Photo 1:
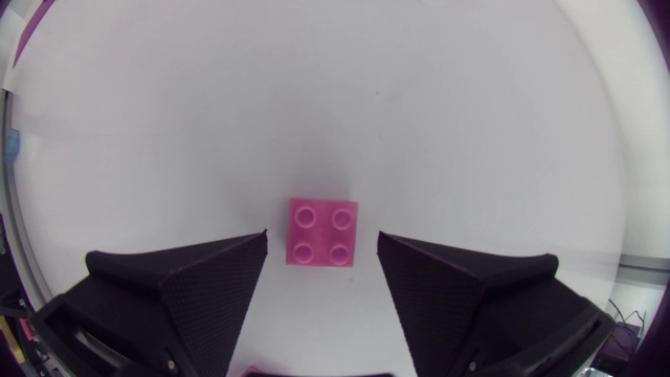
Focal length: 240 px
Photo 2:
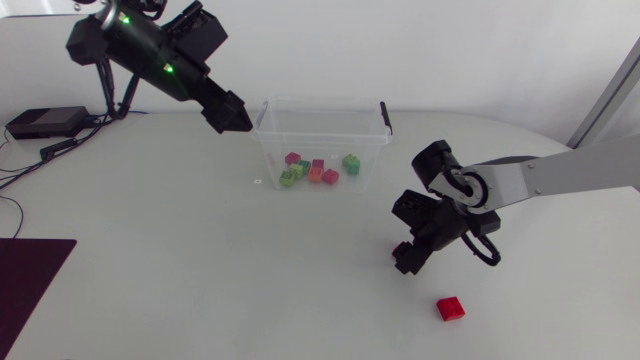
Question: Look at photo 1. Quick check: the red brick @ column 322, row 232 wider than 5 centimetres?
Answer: No.

